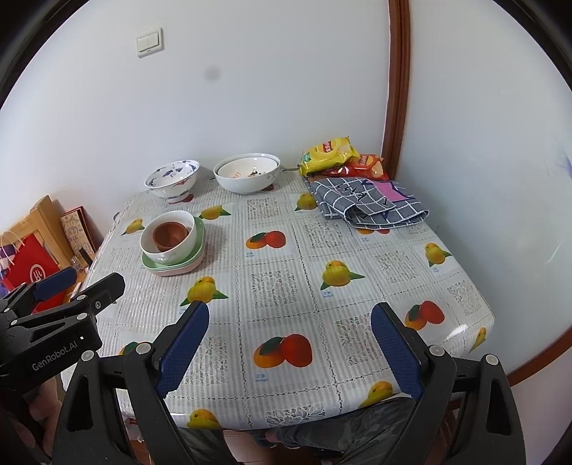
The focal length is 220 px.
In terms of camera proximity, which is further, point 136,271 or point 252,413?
point 136,271

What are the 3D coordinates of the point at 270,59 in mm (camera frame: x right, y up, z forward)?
(-61, 560, 492)

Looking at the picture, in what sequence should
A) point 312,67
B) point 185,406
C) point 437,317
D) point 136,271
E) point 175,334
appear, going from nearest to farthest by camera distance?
1. point 175,334
2. point 185,406
3. point 437,317
4. point 136,271
5. point 312,67

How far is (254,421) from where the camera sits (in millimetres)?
213

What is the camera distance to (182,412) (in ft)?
0.682

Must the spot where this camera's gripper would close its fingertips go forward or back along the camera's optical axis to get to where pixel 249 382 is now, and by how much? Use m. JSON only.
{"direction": "forward", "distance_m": 0.123}

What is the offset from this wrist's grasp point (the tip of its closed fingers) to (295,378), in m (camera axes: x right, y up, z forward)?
(0.005, -0.145, 0.129)

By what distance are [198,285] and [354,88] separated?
74.7 centimetres

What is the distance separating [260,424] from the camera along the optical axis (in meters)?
0.213

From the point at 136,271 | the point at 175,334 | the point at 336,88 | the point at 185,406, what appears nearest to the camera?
the point at 175,334

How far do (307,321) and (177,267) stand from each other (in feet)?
0.812

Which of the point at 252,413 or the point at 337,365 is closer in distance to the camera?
the point at 252,413

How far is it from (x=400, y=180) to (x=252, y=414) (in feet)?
2.765

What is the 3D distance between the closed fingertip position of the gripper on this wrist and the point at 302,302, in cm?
22.7

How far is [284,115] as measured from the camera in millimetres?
626

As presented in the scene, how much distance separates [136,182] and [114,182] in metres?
0.099

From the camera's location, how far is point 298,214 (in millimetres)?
523

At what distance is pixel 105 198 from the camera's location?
627 millimetres

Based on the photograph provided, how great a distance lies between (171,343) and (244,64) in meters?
0.721

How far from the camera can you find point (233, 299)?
1.162 ft

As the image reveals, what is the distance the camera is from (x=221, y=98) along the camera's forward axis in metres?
0.548

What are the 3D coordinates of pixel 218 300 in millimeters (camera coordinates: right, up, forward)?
(-122, -95, 351)

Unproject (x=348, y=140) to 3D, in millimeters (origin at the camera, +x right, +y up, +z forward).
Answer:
(178, 316, 608)

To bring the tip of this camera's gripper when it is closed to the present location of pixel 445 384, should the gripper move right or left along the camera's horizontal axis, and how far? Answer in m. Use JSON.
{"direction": "right", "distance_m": 0.053}

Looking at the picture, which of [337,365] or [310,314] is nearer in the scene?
[337,365]

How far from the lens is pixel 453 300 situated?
32.8 cm

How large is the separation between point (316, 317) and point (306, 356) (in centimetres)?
6.7
